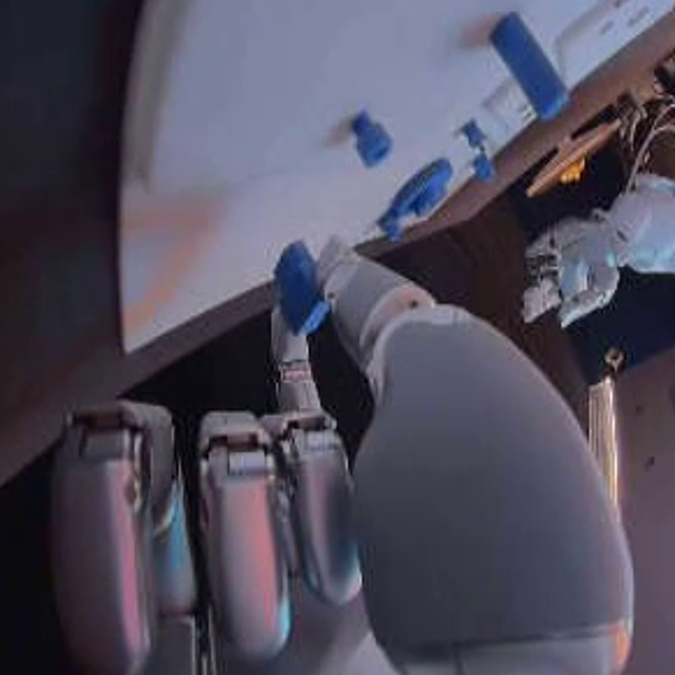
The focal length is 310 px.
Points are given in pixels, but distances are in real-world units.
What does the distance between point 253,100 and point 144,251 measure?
0.225ft

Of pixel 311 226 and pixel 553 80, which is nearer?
pixel 553 80

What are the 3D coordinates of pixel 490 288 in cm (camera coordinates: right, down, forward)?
(74.9, -20.7, 142.1)

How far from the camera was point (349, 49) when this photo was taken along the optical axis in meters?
0.08

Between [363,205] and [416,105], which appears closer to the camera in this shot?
[416,105]

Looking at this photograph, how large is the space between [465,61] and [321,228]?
129 mm

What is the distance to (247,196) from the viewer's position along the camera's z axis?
0.13 metres

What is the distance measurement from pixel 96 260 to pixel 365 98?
110mm

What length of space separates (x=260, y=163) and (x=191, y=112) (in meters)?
0.04

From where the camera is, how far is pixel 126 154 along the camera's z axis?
0.08 meters

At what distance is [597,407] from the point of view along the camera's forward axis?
6.335 feet

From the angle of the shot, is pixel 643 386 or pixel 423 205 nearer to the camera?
pixel 423 205

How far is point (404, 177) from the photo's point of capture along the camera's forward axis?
9.20 inches

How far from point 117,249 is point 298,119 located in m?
0.08

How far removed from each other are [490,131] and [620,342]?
110.93 inches

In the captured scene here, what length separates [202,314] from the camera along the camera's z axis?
8.37 inches

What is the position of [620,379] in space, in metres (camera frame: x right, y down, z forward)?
(2.375, 0.214, 1.940)

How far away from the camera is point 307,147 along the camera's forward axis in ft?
0.35

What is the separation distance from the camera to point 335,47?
73 millimetres

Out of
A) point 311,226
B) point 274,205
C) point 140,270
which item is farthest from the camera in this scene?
point 311,226

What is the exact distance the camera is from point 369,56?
0.08 meters

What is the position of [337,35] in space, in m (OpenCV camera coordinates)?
(-0.001, -0.064, 0.070)

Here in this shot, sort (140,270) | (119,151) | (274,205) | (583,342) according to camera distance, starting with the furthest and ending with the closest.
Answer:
(583,342) > (274,205) > (140,270) > (119,151)
